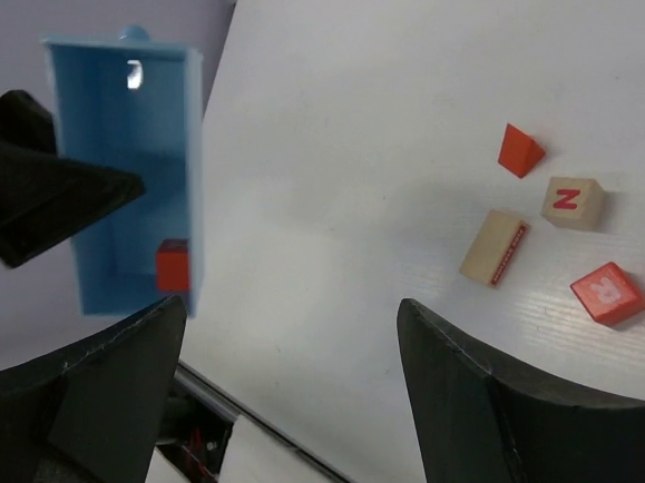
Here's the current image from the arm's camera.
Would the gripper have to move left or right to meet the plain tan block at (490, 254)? Right.
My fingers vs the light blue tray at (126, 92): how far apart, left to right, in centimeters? 10.7 cm left.
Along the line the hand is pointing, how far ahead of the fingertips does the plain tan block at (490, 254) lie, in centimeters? 14.7 cm.
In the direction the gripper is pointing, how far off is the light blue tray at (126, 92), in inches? 6.5 in.
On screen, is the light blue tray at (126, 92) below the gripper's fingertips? No.
